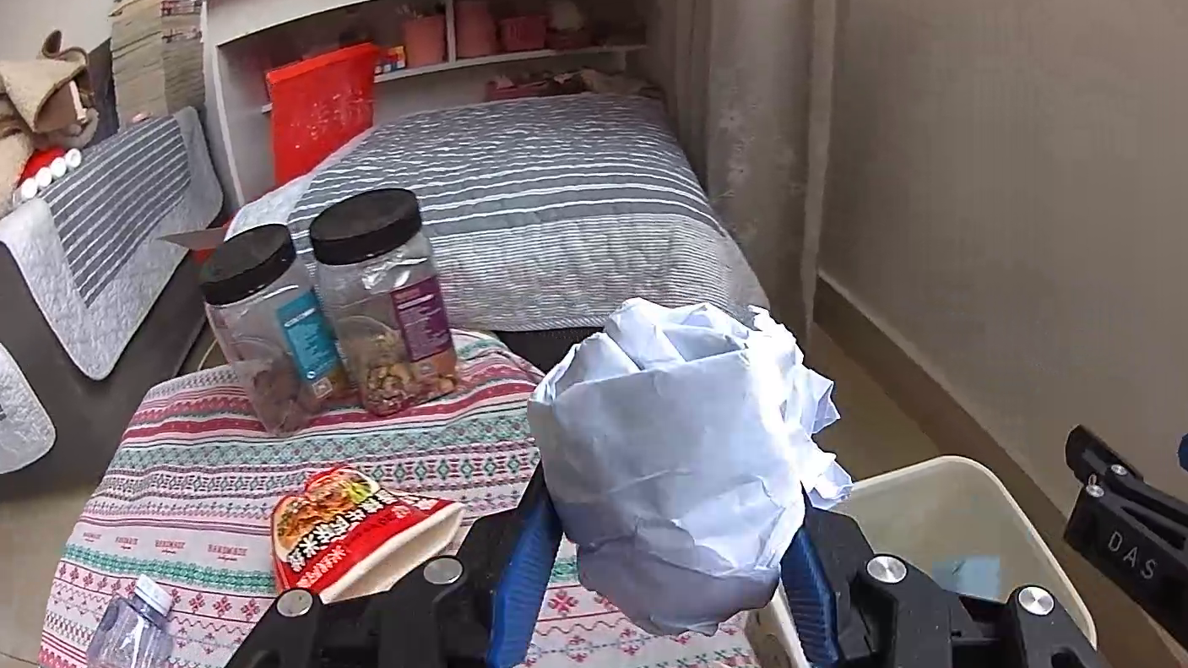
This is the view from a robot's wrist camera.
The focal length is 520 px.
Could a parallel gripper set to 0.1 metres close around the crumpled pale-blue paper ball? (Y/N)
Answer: Y
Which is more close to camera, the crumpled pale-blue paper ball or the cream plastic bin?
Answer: the crumpled pale-blue paper ball
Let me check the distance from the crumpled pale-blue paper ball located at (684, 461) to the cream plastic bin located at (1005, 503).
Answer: 0.383 metres
